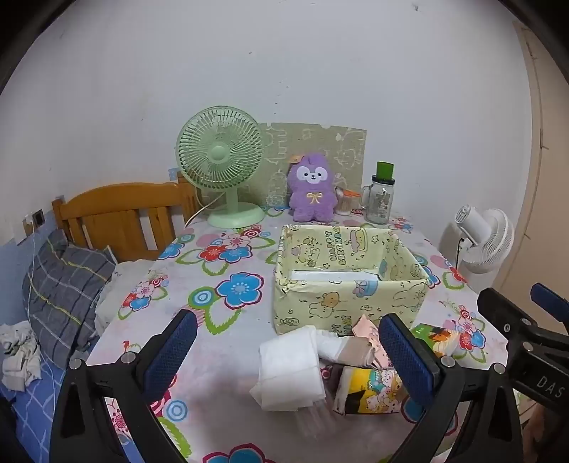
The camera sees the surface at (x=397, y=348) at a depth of 8.2 cm.
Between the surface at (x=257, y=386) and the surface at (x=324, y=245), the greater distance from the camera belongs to the surface at (x=324, y=245).
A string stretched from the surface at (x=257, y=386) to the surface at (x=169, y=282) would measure 27.3 cm.
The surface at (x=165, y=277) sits 38.5 cm from the camera.
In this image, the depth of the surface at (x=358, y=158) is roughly 66.5 cm.
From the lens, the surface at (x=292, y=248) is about 37.5 cm away.
